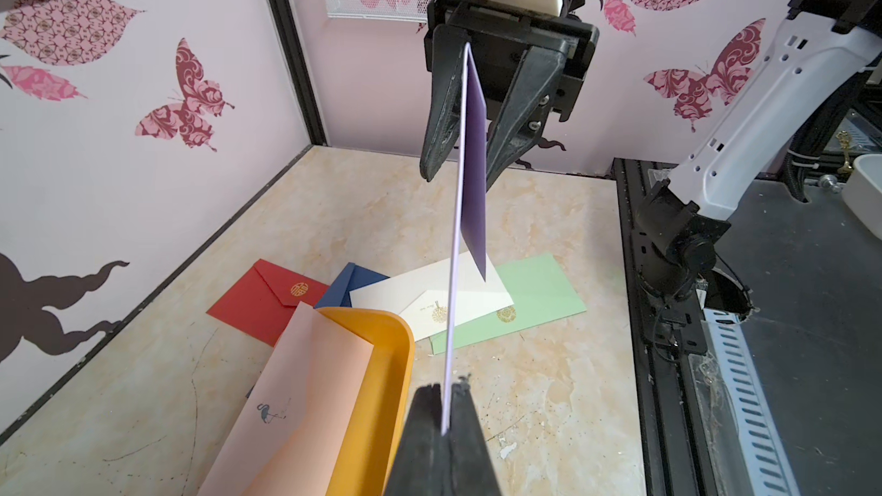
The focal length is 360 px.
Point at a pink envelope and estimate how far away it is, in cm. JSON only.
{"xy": [261, 494], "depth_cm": 32.2}
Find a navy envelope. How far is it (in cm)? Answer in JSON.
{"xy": [354, 278], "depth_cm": 57.9}
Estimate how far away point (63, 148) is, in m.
0.502
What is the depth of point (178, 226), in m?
0.661
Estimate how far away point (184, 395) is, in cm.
45.5
